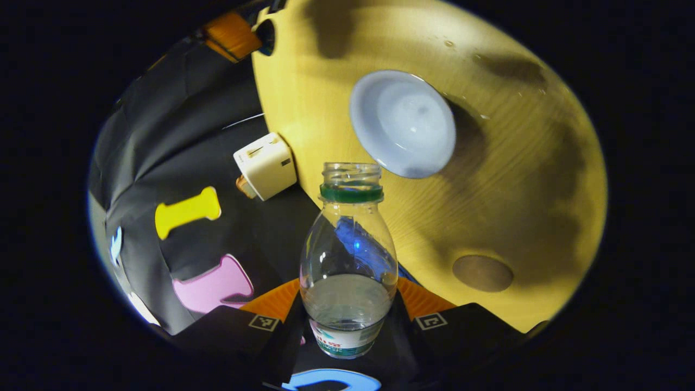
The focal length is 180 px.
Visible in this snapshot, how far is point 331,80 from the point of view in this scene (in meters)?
0.171

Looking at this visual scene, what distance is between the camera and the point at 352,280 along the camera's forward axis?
0.082m

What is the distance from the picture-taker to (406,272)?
0.325 metres

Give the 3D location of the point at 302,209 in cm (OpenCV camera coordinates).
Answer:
(-15.8, 3.9, 54.6)

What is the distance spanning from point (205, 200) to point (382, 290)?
2.104 feet

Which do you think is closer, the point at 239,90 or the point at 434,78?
the point at 434,78

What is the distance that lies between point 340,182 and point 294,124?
0.330 metres

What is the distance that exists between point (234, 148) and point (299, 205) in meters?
0.475

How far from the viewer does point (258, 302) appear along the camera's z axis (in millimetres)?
77

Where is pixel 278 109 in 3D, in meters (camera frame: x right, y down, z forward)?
(-0.180, -0.251, 0.356)

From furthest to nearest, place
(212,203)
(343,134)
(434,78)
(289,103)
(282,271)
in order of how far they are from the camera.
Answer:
(212,203) → (282,271) → (289,103) → (343,134) → (434,78)

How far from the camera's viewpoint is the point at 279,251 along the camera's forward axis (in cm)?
42.8

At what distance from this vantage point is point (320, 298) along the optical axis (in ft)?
0.267

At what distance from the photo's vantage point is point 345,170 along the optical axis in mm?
85

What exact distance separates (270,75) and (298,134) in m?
0.199

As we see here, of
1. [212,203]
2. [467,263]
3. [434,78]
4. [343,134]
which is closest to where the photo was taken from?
[434,78]

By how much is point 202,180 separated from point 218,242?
31.9 cm

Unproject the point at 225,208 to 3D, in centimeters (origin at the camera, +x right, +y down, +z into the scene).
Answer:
(-41.1, 3.6, 46.2)

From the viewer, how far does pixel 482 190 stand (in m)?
0.110

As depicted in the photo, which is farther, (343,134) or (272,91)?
(272,91)

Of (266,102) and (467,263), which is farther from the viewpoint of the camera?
(266,102)

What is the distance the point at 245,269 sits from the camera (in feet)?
1.186
